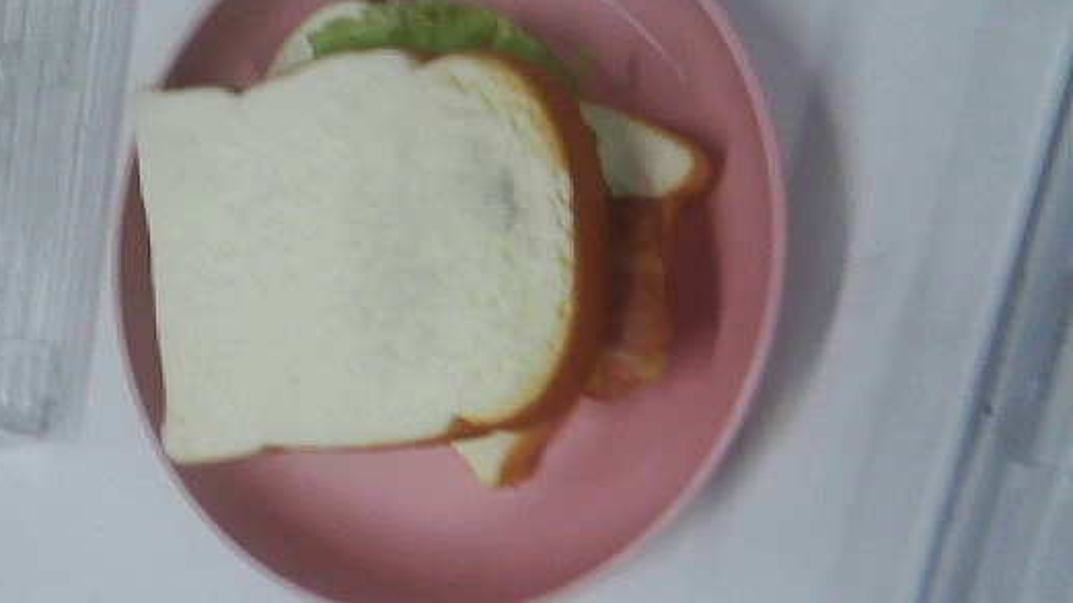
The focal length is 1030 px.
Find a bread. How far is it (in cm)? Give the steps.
Location: (379, 221)
Edge pixels: (361, 54), (395, 443)
Apparent size = sqrt((395 - 361)^2 + (443 - 54)^2) = 390 px
True size: about 9.5 cm
Depth = focal length * true size / apparent size = 1030 * 9.5 / 390 = 25.1 cm
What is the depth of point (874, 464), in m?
0.272
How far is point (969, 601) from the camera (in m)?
0.267
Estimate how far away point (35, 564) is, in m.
0.377
